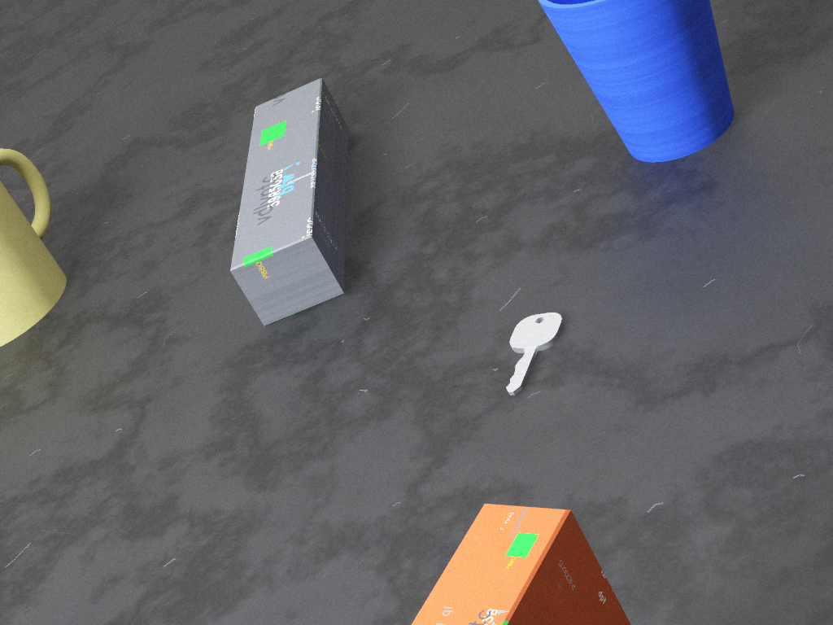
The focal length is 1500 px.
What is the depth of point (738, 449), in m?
0.520
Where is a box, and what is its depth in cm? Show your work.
Location: (294, 205)
Edge pixels: (241, 200), (346, 203)
Size in pixels = √((346 - 241)² + (203 - 200)²) = 105 px
Real size ≈ 5.7 cm
Distance from the camera = focal length · real size / size in pixels = 1500 · 5.7 / 105 = 81.4 cm
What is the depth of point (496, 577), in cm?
39.1
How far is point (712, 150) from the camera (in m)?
0.688
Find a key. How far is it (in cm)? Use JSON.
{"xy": [531, 343], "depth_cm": 62.2}
